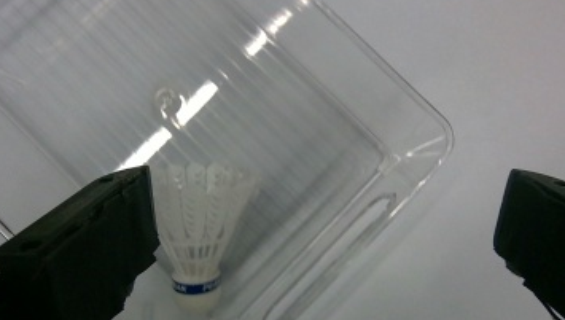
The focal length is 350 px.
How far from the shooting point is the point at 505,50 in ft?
0.742

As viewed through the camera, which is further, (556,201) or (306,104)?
(306,104)

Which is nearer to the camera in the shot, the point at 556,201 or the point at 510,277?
the point at 556,201

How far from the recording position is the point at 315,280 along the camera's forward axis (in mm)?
210

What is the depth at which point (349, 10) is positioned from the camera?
0.743 ft

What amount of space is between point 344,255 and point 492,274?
0.314 ft

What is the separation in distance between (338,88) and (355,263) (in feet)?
0.363

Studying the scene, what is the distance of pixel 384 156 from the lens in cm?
21.8

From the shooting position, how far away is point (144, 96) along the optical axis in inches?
8.62

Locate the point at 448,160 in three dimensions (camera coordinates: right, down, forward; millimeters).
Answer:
(107, 0, 218)

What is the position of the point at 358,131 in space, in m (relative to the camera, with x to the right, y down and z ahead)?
(0.049, -0.018, 0.219)

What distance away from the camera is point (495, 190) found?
0.217m

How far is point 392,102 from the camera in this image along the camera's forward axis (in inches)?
8.71

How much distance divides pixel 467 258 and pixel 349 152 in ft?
0.330

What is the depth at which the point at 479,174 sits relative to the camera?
0.715ft

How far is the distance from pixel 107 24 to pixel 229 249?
16.1cm

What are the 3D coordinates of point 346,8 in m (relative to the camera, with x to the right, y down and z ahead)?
(0.042, -0.099, 0.227)

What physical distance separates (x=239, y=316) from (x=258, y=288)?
20mm

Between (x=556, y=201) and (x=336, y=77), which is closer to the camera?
(x=556, y=201)

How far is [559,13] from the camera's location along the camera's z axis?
0.753 ft

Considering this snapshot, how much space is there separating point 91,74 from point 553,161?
0.302 meters
